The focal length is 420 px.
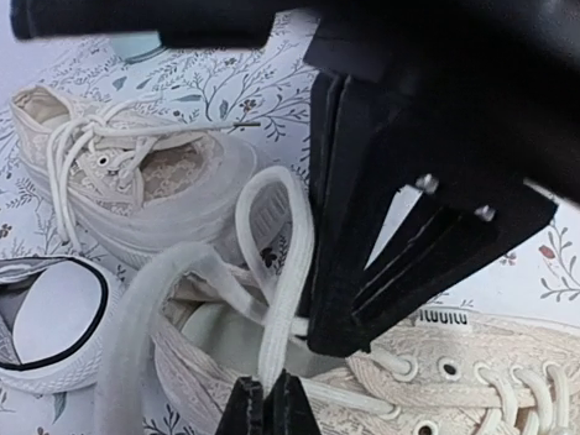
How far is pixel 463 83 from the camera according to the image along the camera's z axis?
0.07m

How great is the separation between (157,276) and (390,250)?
78 millimetres

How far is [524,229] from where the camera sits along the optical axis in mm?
99

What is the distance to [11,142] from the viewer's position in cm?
40.2

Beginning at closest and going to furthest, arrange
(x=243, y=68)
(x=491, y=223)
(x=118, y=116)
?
1. (x=491, y=223)
2. (x=118, y=116)
3. (x=243, y=68)

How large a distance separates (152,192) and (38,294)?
88 millimetres

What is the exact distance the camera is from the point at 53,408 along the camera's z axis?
20.0cm

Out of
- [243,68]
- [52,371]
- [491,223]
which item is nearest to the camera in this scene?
[491,223]

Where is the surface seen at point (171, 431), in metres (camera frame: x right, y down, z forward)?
(-0.058, 0.109, 0.188)

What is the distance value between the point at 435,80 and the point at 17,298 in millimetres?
226

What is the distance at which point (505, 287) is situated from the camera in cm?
20.8

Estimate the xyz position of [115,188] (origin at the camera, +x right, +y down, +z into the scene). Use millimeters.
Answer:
(-106, -17, 242)

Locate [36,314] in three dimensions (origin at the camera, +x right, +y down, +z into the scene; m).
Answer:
(-0.131, 0.053, 0.189)

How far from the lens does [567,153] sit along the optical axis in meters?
0.07

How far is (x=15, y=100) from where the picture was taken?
0.28 meters

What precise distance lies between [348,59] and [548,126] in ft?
0.16

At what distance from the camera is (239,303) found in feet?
0.49

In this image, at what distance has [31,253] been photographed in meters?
0.28

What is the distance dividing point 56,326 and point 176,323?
8.0cm

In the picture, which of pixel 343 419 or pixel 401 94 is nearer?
pixel 401 94

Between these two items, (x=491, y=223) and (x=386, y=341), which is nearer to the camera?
(x=491, y=223)

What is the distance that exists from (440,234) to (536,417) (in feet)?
0.25

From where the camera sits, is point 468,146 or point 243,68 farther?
point 243,68
